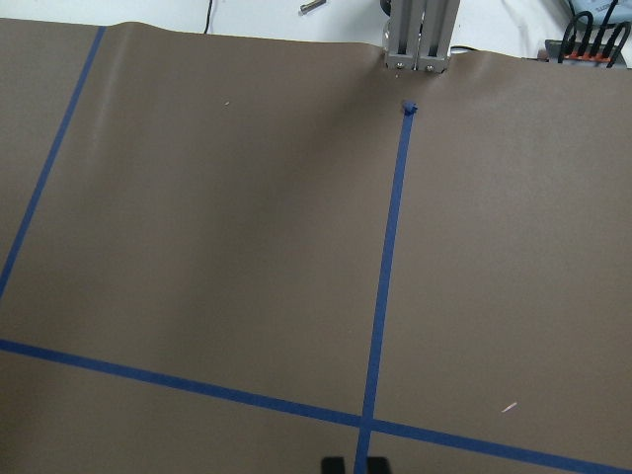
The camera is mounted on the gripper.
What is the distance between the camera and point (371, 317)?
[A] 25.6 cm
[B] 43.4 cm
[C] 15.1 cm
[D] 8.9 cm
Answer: [B]
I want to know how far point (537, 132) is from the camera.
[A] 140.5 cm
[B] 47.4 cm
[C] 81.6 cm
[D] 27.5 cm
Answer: [B]
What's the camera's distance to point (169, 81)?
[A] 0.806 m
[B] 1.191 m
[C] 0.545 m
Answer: [C]
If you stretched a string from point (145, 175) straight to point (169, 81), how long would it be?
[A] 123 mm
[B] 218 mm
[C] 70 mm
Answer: [A]
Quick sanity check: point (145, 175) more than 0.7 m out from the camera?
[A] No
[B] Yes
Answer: [A]
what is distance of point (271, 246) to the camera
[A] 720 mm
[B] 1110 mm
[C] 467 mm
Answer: [C]
